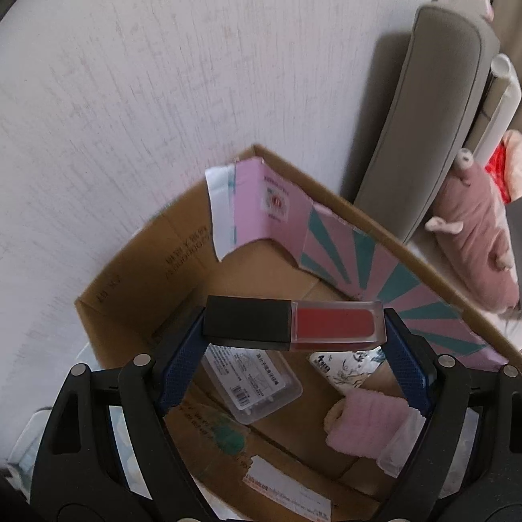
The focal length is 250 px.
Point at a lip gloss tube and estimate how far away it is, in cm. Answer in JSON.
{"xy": [233, 321], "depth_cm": 10.0}
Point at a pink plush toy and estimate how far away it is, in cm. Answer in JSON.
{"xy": [474, 245], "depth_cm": 38.6}
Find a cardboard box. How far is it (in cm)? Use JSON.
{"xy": [164, 269], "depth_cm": 17.5}
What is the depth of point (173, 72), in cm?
8.5
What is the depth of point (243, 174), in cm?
18.0
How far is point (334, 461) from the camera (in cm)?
16.7
